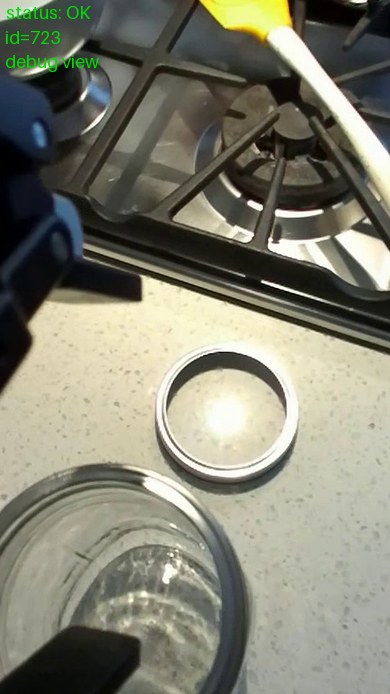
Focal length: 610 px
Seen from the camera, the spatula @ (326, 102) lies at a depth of 17in.
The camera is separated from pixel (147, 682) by 12in.
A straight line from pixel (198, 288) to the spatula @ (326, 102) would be 6in long.
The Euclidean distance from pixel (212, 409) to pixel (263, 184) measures 7in.
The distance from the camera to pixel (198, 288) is 17in.
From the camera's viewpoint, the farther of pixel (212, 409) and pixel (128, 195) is pixel (128, 195).
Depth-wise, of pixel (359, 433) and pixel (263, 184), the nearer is pixel (359, 433).
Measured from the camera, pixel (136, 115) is 21in away.
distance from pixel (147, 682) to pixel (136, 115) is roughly 17in
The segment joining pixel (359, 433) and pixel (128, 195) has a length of 10in.
